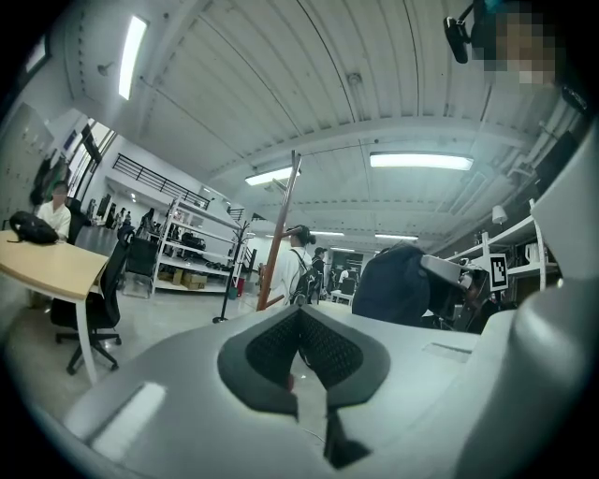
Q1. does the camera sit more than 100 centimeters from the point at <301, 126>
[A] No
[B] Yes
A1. [B]

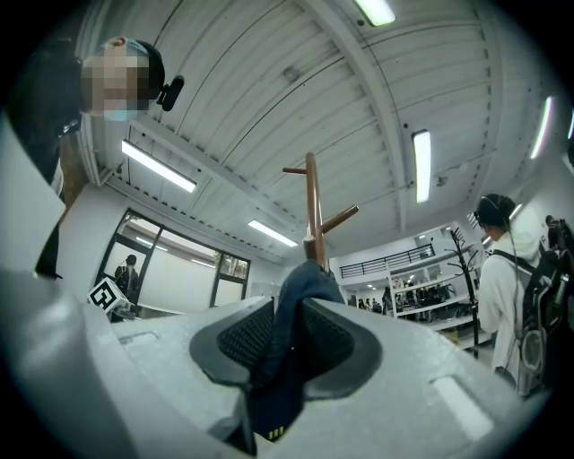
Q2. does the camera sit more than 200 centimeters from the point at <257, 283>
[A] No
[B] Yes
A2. [B]

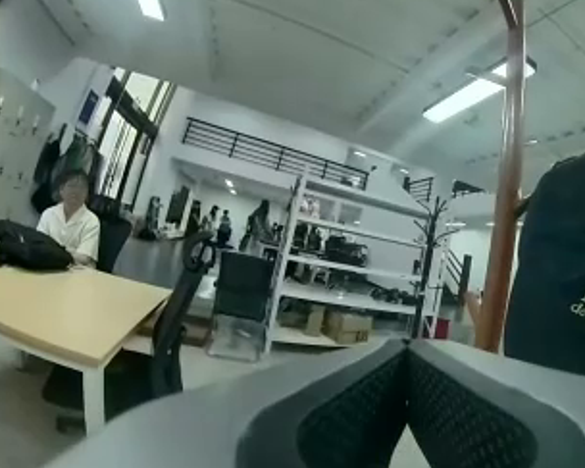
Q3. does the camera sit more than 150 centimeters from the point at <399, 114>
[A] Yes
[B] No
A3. [A]

